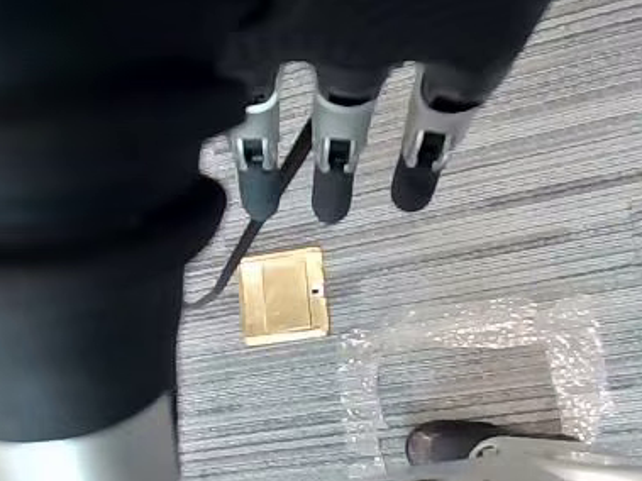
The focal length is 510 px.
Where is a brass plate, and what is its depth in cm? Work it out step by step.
Position in the image: (282, 285)
Endpoints: (278, 252), (287, 341)
Size in the image = √((287 - 278)² + (341 - 252)²) = 89 px
Physical size ≈ 11.2 cm
Depth = focal length · physical size / size in the image = 510 · 11.2 / 89 = 64.2 cm
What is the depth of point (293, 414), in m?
0.623
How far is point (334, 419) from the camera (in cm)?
61.1
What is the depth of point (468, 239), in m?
0.588
